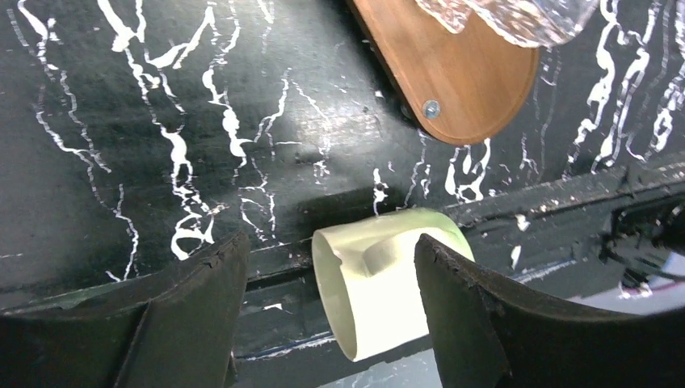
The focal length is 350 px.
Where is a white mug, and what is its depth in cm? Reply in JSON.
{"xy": [363, 250], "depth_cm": 19.2}
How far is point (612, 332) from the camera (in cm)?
4.4
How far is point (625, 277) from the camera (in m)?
0.431
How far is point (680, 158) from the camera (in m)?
0.379
